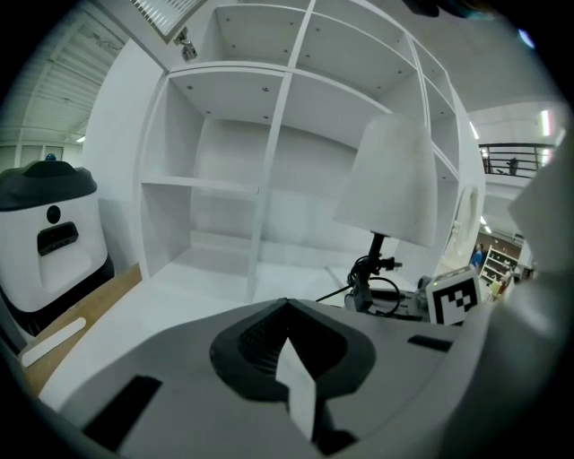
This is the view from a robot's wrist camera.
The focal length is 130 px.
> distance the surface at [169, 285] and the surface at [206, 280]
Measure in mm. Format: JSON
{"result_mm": 96}
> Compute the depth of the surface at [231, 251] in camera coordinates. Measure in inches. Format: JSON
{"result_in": 19.4}
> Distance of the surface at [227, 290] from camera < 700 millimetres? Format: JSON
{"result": true}
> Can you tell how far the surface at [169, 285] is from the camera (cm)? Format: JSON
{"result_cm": 25.0}
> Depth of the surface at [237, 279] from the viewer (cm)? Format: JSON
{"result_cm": 35.4}
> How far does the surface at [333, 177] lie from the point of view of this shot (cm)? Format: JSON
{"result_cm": 48.3}
